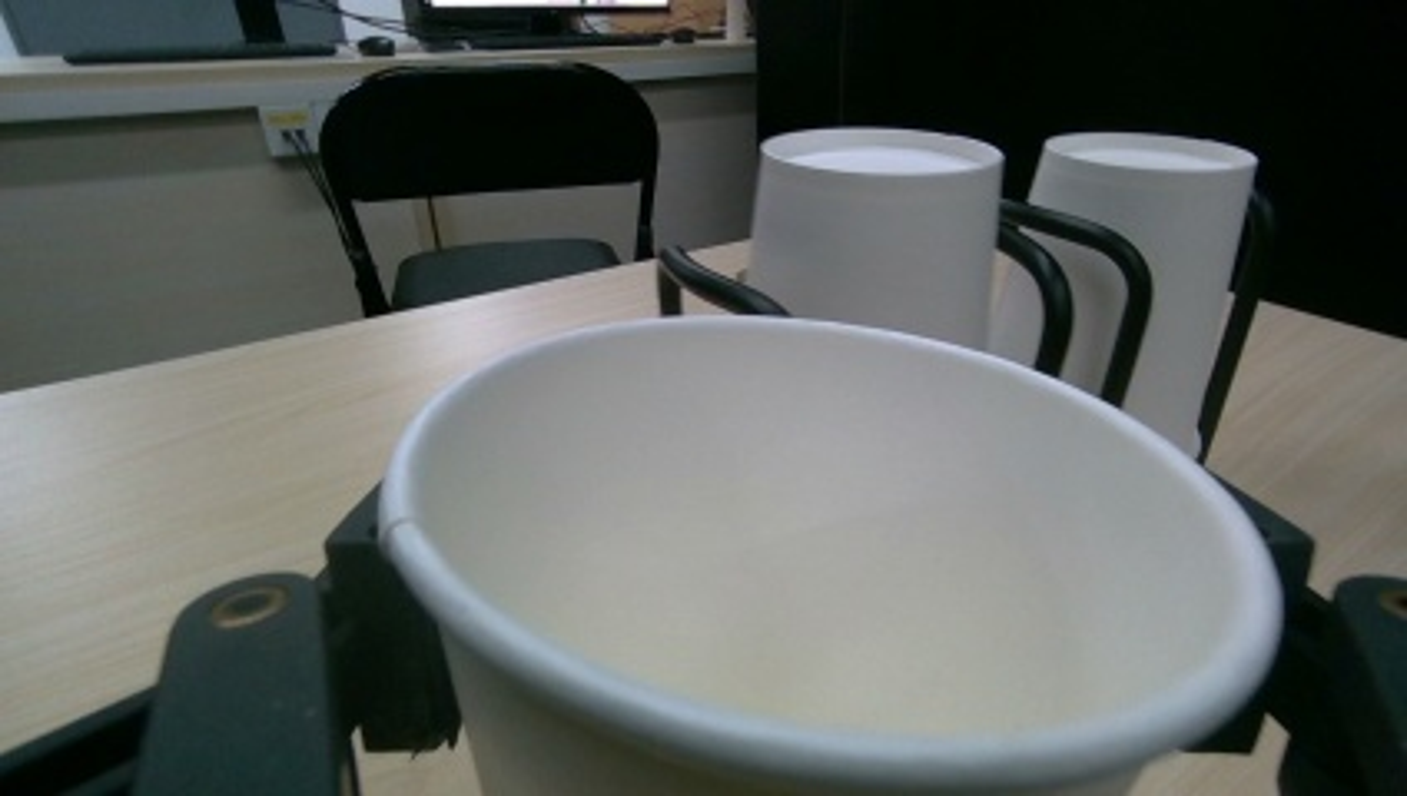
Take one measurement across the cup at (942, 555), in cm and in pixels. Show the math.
Physical span ~ 7.5 cm
Edge pixels: (389, 555), (1265, 555)
Apparent span = 1265 - 389 = 876 px
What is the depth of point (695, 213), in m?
1.836
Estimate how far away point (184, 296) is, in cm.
131.9
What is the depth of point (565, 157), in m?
1.000
